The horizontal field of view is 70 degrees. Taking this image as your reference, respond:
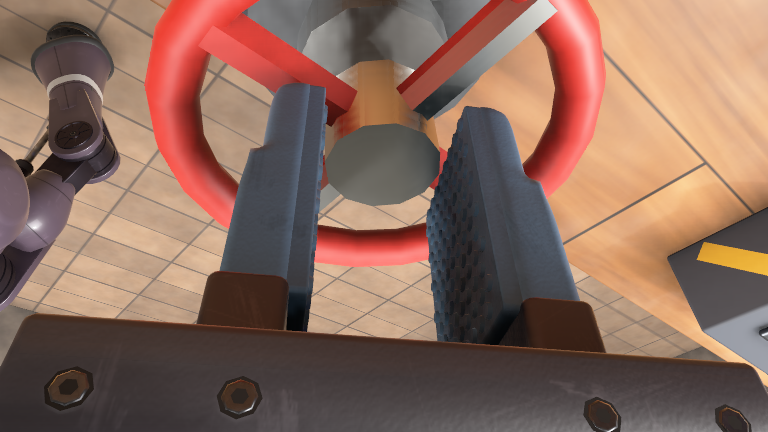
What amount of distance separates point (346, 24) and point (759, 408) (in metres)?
0.12

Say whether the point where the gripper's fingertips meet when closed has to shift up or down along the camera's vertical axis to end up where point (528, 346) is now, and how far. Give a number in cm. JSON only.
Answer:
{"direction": "down", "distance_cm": 3.3}

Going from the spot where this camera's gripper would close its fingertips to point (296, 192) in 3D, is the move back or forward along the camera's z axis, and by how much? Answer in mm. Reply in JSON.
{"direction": "back", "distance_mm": 39}

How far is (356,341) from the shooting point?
0.223 feet

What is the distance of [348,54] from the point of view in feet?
0.48

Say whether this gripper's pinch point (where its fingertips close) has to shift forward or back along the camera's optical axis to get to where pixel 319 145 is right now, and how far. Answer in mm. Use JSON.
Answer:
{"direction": "back", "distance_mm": 29}

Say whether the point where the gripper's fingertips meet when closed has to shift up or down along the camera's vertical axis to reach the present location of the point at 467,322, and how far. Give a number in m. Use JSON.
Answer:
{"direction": "down", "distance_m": 0.033}

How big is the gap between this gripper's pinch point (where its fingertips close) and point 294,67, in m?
0.03

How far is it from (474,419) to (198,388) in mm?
32

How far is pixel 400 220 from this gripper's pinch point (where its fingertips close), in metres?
1.39

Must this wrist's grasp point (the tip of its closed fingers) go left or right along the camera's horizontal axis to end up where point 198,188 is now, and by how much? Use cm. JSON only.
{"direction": "left", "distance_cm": 4.8}

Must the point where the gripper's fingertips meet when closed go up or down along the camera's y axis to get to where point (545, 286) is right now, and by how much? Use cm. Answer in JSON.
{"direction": "down", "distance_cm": 2.5}

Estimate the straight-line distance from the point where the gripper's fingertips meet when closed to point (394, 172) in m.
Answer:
0.004

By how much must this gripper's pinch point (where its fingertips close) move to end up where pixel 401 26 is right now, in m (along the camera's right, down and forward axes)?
(0.005, -0.036, 0.012)

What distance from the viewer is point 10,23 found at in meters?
1.00

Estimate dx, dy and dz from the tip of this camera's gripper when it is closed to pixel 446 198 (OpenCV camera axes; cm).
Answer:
(1.5, 0.9, -0.5)

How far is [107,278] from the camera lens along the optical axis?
1634 millimetres

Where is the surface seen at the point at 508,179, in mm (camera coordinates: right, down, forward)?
(23, -7, 103)

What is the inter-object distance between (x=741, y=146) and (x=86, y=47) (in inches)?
40.33

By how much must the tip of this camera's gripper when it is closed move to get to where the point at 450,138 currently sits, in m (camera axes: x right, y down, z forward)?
(0.029, -0.020, 0.108)
